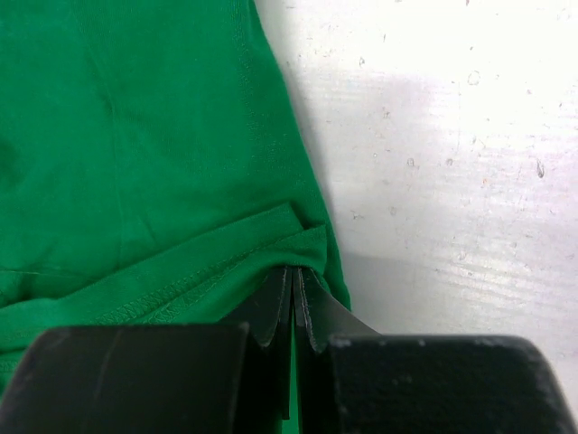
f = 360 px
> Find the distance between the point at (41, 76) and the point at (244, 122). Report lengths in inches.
Approx. 3.9in.
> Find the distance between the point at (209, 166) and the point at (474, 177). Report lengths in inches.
Approx. 4.1in.
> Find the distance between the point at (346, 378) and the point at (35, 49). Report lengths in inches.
Approx. 7.7in.
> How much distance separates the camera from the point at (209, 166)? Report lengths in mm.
Approx. 148mm.
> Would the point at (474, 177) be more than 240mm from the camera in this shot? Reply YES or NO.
NO.
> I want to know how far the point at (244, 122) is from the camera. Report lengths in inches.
Approx. 5.6in.
